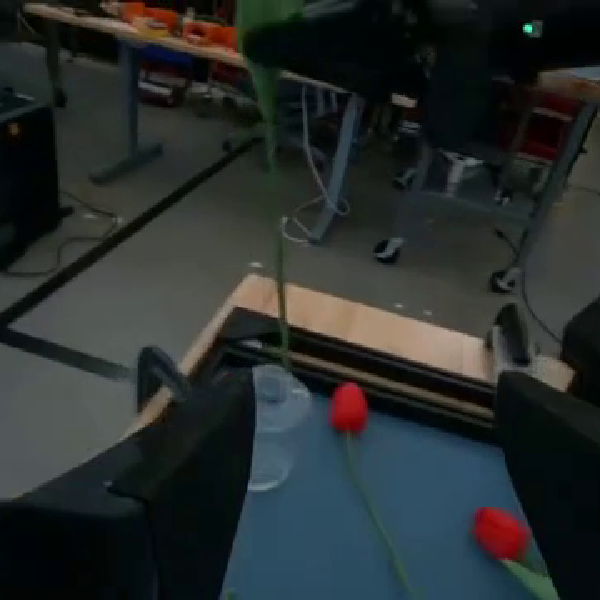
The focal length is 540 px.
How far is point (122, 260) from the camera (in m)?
2.245
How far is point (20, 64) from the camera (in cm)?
385.5
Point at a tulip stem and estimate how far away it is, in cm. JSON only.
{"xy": [349, 439], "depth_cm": 49.9}
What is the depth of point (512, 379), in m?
0.104
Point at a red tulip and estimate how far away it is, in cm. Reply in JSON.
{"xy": [500, 532], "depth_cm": 41.4}
